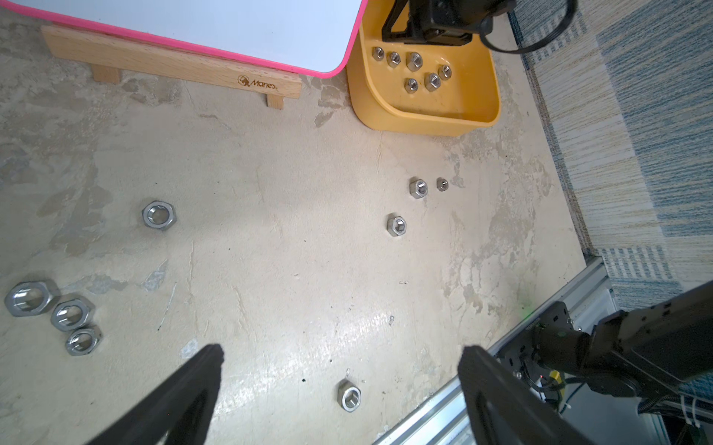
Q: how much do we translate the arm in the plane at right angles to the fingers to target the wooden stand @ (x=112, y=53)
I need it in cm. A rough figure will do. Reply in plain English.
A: 18 centimetres to the left and 11 centimetres up in the tool frame.
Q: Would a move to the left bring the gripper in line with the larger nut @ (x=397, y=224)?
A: no
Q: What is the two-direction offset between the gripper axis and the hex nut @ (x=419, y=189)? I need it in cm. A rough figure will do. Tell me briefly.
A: Go 11 centimetres to the right and 5 centimetres down.
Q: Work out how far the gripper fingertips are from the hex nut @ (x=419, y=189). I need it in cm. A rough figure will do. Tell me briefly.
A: Something like 31 centimetres.
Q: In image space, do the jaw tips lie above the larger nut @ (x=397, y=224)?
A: No.
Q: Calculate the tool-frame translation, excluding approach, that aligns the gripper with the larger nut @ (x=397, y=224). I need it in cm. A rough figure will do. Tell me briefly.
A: You'd move 7 centimetres to the right and 8 centimetres down.
